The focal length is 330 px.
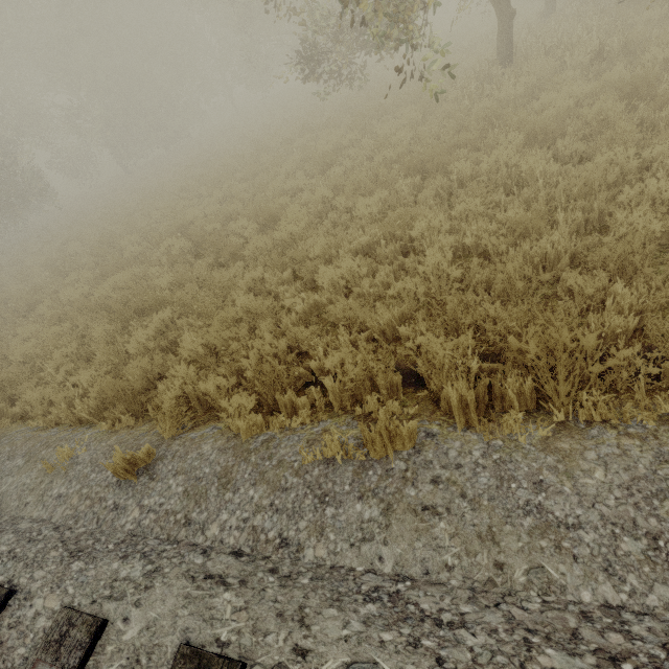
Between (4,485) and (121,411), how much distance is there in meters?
1.49

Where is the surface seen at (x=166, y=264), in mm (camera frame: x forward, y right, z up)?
(9203, -4616, 1913)

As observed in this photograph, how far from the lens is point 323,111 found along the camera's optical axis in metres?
16.5

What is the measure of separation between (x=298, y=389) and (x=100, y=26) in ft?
110

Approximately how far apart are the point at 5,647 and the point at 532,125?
9.53 m

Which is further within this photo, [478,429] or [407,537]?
[478,429]

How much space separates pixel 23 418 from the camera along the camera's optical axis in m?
6.29

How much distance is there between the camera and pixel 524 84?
26.1 feet

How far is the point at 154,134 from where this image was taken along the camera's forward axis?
28.8 metres

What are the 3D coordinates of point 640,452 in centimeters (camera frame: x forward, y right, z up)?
(216, 197, -76)

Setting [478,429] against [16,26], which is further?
[16,26]

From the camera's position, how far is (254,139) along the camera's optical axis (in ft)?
56.1

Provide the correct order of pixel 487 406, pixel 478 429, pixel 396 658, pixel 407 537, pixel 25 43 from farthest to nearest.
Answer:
pixel 25 43, pixel 487 406, pixel 478 429, pixel 407 537, pixel 396 658

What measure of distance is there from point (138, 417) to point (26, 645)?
273 centimetres

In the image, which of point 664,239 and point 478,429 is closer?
point 478,429

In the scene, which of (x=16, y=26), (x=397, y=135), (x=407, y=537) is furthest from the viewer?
(x=16, y=26)

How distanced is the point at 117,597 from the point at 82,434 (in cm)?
296

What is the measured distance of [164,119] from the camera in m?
28.5

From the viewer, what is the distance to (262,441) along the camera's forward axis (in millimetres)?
3363

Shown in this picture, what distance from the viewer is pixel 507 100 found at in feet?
27.3

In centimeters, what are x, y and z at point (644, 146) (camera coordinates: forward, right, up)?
(492, 456, 276)

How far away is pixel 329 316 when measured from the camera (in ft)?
15.6
